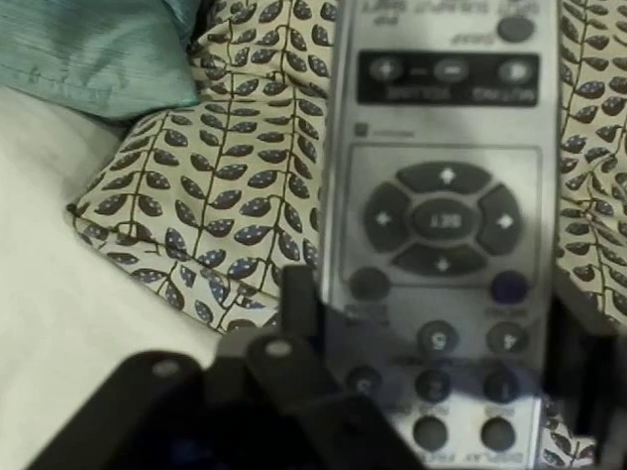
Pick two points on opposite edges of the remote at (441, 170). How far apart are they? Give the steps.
True size: about 4.5 cm
Edges: (324, 165), (556, 175)
Size in pixels = sqrt((556 - 324)^2 + (175 - 165)^2) = 232 px
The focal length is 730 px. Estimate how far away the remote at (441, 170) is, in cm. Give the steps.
Depth = focal length * true size / size in pixels = 730 * 4.5 / 232 = 14.2 cm
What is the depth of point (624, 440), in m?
0.103
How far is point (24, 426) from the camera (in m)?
0.403
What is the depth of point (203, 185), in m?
0.444
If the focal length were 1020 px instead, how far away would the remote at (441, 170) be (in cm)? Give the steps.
Depth = focal length * true size / size in pixels = 1020 * 4.5 / 232 = 19.8 cm
